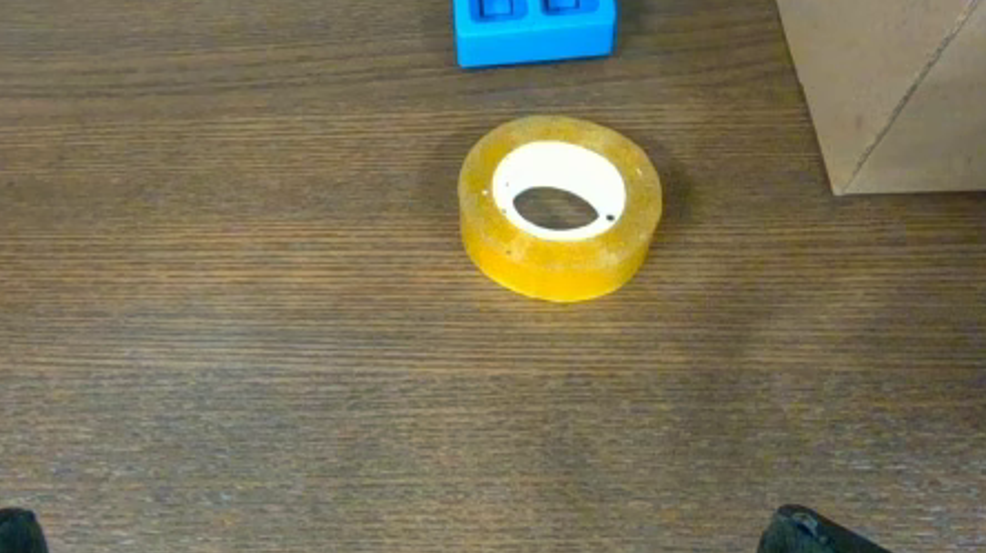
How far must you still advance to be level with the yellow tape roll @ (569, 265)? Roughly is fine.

Still 11 cm.

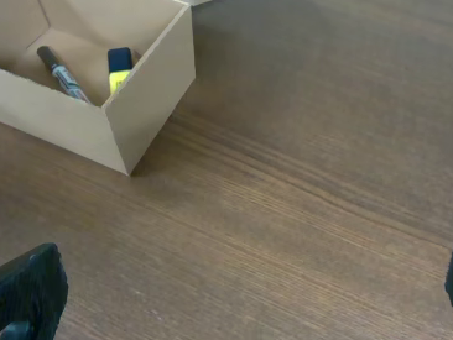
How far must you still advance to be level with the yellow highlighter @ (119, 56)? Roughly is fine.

Still 34 cm.

